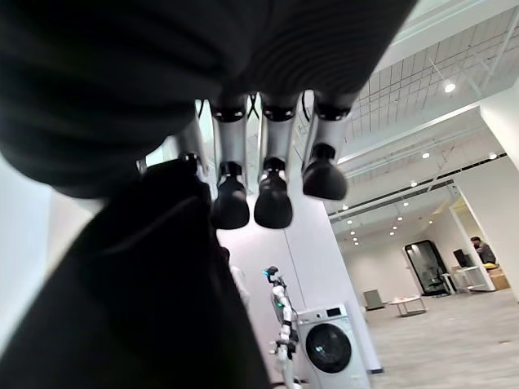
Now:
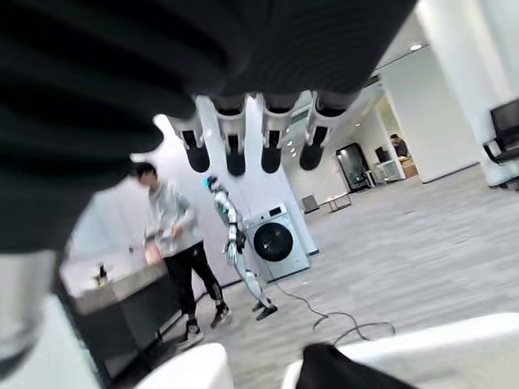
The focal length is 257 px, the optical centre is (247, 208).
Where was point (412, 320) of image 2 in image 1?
out of view
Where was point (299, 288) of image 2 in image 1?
out of view
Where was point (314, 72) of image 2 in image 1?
on the gripper
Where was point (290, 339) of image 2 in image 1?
out of view
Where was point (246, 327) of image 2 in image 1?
out of view
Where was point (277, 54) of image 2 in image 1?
on the gripper
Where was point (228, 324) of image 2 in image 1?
out of view
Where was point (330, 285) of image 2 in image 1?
out of view
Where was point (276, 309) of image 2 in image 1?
out of view
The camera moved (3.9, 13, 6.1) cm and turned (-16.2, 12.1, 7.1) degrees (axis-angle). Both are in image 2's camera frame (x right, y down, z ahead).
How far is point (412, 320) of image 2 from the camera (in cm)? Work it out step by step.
Match in image 1: out of view, so can't triangulate
Estimated depth: about 121.0 cm
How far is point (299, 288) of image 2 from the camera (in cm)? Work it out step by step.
Match in image 1: out of view, so can't triangulate
Estimated depth: about 215.6 cm
